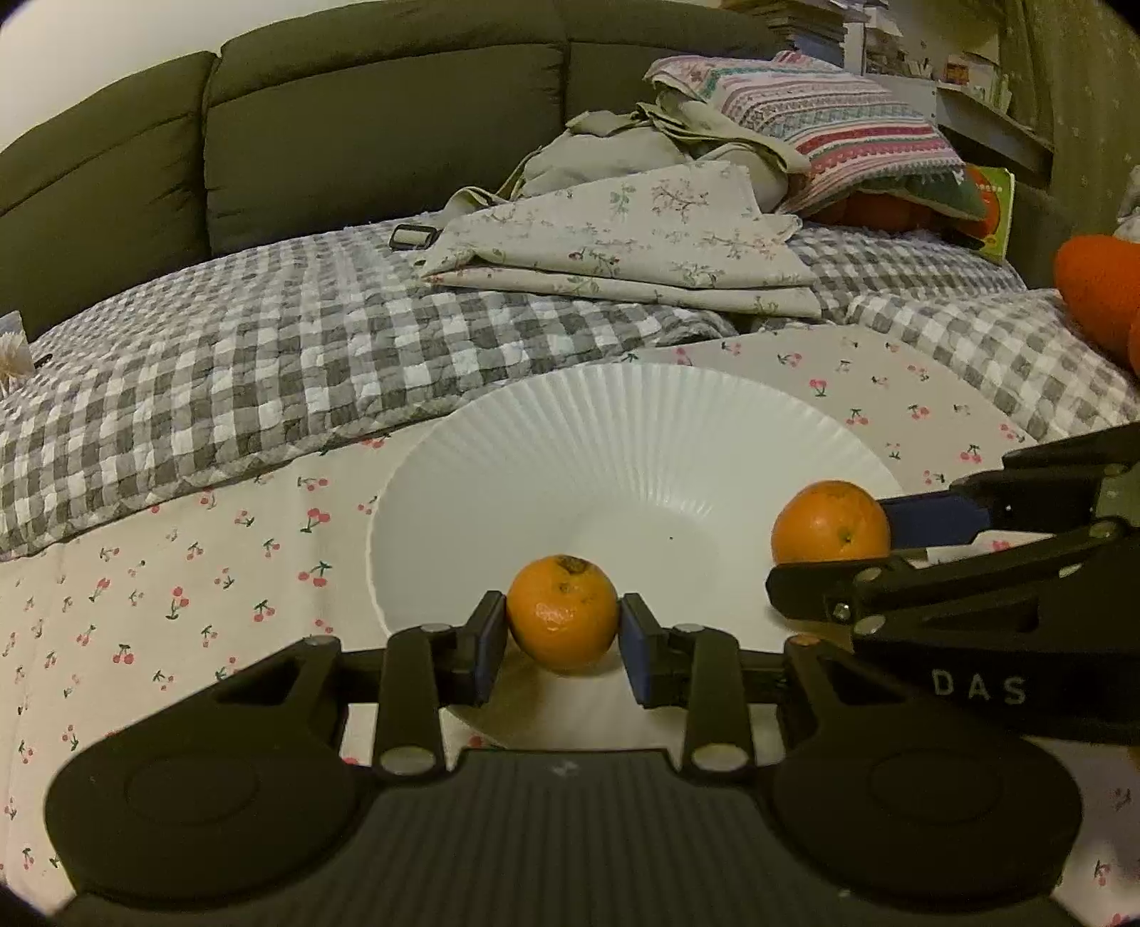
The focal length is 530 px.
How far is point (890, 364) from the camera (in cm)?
31.1
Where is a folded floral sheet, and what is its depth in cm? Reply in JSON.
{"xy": [627, 236], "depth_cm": 44.8}
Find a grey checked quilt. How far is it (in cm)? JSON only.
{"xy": [235, 371], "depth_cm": 28.6}
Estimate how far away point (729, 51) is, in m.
0.735
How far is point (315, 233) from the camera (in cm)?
65.4
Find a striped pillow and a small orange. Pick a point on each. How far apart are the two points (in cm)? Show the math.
Striped pillow: pixel (819, 122), depth ≈ 45.4 cm
Small orange: pixel (563, 607), depth ≈ 14.2 cm
Offset in the image plane ≈ 53.2 cm
Depth offset = 45.4 − 14.2 = 31.2 cm
Distance = √(offset in the image plane² + depth offset²) = √(53.2² + 31.2²) = 61.7 cm
